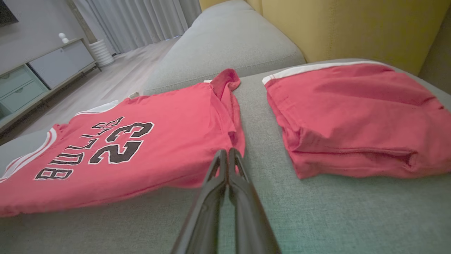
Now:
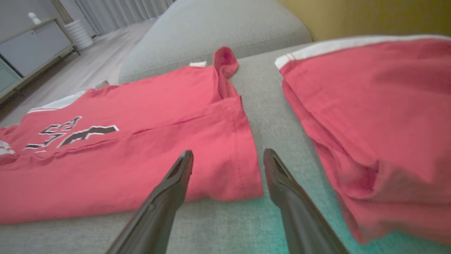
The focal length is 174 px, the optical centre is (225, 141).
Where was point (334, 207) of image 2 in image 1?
[289, 163]
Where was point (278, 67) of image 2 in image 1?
[264, 83]
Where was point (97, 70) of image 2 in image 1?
[117, 84]
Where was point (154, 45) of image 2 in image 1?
[173, 65]
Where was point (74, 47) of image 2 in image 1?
[96, 64]
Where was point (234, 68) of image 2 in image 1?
[237, 84]
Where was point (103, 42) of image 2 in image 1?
[122, 60]
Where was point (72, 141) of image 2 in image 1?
[119, 132]
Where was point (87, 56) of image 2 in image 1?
[108, 72]
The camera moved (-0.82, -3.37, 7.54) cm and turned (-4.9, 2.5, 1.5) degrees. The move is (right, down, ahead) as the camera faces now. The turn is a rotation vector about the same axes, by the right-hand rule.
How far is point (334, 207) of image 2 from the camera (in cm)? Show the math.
In image 1: (289, 163)
Lens distortion: small
Without the rotation = (289, 163) rotated by (4.9, -2.5, -1.5) degrees = (280, 146)
Disparity in y = 146 - 207 = -61 px
Pixels from centre = 146 - 141 = 5 px
Depth = (focal length × move down - pixels from centre × move ahead) / disparity = (174 × (-3.37) - 5 × 7.54) / (-61) = (-586.38 - 37.7) / (-61) = -624.08 / (-61) = 10.2 cm
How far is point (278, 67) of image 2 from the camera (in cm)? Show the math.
In image 1: (264, 83)
Lens distortion: small
Without the rotation = (264, 83) rotated by (4.9, -2.5, -1.5) degrees = (255, 66)
Disparity in x = 255 - 278 = -23 px
Pixels from centre = 255 - 225 = 30 px
Depth = (focal length × move right - pixels from centre × move ahead) / disparity = (174 × (-0.82) - 30 × 7.54) / (-23) = (-142.68 - 226.2) / (-23) = -368.88 / (-23) = 16.0 cm
